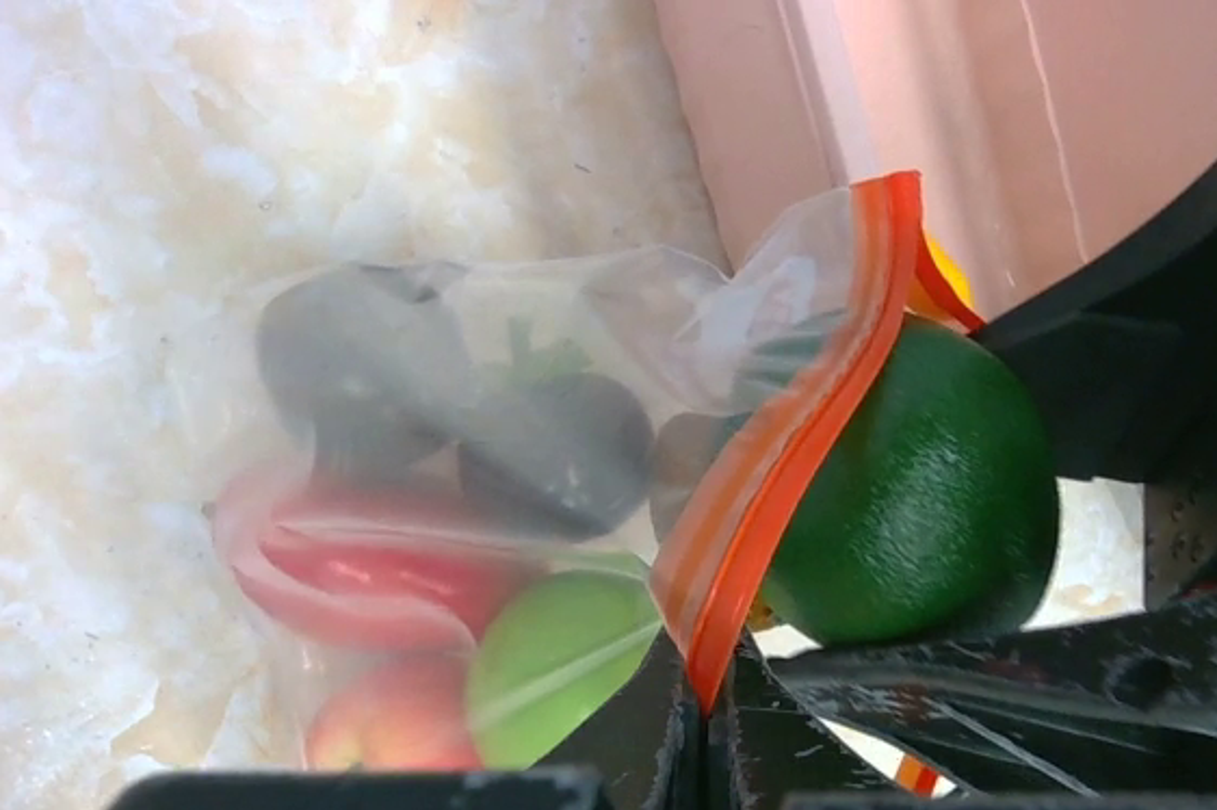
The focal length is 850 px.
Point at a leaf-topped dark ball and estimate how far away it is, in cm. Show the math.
Location: (358, 347)
Endpoints: (265, 382), (467, 355)
Size in pixels = √((467 − 265)² + (382 − 355)²) = 204 px
Actual size ≈ 7.7 cm
Distance from the camera = focal length × actual size ÷ size in pixels = 850 × 7.7 ÷ 204 = 32.1 cm
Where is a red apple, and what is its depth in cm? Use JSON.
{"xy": [397, 720], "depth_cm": 33.4}
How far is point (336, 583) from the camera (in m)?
0.325
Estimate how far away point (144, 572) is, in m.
0.310
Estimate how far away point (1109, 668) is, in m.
0.123
